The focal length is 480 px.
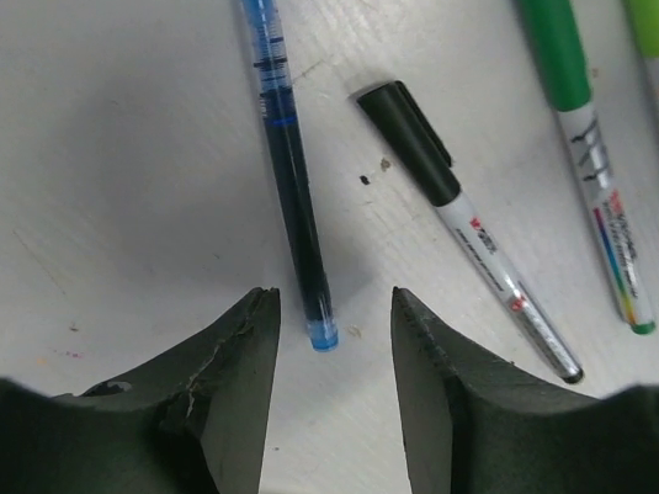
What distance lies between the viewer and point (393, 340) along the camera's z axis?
13.5cm

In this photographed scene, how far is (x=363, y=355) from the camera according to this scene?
6.90 inches

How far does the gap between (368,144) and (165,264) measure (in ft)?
0.236

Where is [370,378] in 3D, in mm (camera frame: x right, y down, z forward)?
(15, 49, 180)

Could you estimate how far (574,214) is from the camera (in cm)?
16.8

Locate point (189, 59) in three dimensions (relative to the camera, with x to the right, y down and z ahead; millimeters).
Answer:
(-37, -50, 127)

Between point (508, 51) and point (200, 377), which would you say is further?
point (508, 51)

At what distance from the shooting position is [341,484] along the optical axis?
0.654ft

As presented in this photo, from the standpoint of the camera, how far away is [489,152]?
153 millimetres

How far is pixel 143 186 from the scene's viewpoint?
0.138 metres

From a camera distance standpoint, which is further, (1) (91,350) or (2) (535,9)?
(1) (91,350)

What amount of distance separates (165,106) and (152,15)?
0.023m

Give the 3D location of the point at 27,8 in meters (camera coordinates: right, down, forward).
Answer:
(-0.074, -0.059, 0.117)

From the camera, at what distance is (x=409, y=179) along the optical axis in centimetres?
15.2

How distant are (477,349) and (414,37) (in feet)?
0.292

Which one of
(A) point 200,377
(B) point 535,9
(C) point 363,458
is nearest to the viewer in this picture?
(A) point 200,377

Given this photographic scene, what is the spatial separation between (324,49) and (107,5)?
5.6 centimetres

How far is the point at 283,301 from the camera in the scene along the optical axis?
0.161 meters

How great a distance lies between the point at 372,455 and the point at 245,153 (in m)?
0.131

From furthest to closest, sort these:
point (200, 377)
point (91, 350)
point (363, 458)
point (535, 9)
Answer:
point (363, 458), point (91, 350), point (535, 9), point (200, 377)

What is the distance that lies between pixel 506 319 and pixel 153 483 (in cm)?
15.1

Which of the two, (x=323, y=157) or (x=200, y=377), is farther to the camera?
(x=323, y=157)

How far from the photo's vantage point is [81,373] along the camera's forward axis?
15.9cm
